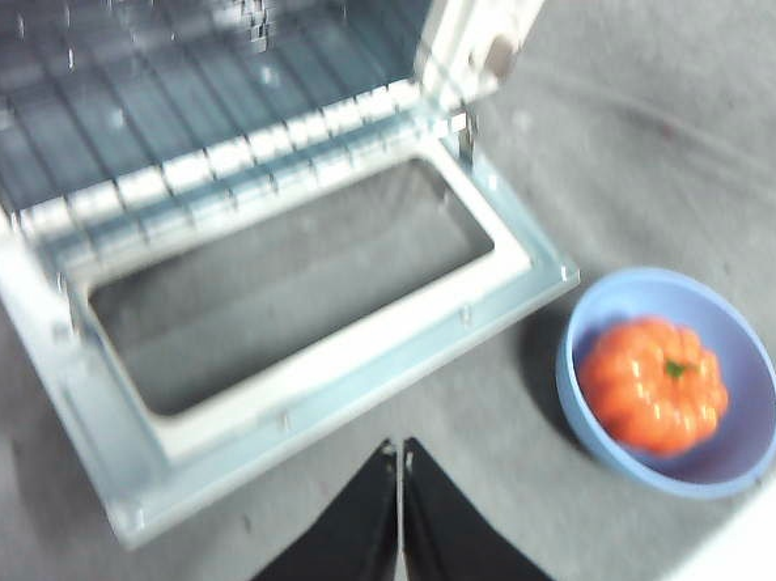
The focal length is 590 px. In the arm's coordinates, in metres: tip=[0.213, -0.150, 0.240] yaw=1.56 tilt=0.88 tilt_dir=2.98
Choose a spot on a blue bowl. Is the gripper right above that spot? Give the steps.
Blue bowl: pixel (736, 457)
Going straight down, the gripper lands at: (329, 575)
Gap right in the picture ≈ 0.228 m
Gap up in the picture ≈ 0.062 m
Picture right, in the arm's axes = (cos(yaw), sin(yaw)) = (cos(1.56), sin(1.56)) = (0.011, 1.000)
Picture up, in the arm's axes = (-sin(yaw), cos(yaw)) = (-1.000, 0.011)
Move = gap right × picture right + gap up × picture up = 0.228 × (0.011, 1.000) + 0.062 × (-1.000, 0.011) = (-0.059, 0.229) m
New position = tip + move = (0.213, -0.150) + (-0.059, 0.229) = (0.154, 0.079) m
Distance to move = √((-0.059)² + 0.229²) = 0.236 m
Lined up (within 0.02 m)? 0.236 ≥ 0.02, so no
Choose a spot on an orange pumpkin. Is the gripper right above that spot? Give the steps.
Orange pumpkin: pixel (651, 385)
Going straight down, the gripper lands at: (329, 575)
Gap right in the picture ≈ 0.171 m
Gap up in the picture ≈ 0.096 m
Picture right, in the arm's axes = (cos(yaw), sin(yaw)) = (cos(1.56), sin(1.56)) = (0.011, 1.000)
Picture up, in the arm's axes = (-sin(yaw), cos(yaw)) = (-1.000, 0.011)
Move = gap right × picture right + gap up × picture up = 0.171 × (0.011, 1.000) + 0.096 × (-1.000, 0.011) = (-0.094, 0.172) m
New position = tip + move = (0.213, -0.150) + (-0.094, 0.172) = (0.119, 0.022) m
Distance to move = √((-0.094)² + 0.172²) = 0.196 m
Lined up (within 0.02 m)? 0.196 ≥ 0.02, so no
